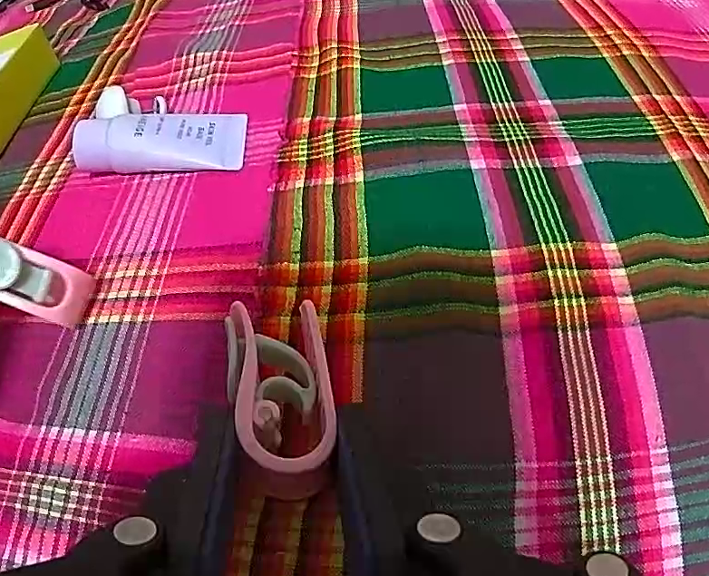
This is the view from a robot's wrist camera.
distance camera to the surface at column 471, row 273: 0.155m
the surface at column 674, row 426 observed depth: 0.117m
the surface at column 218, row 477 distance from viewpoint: 0.092m
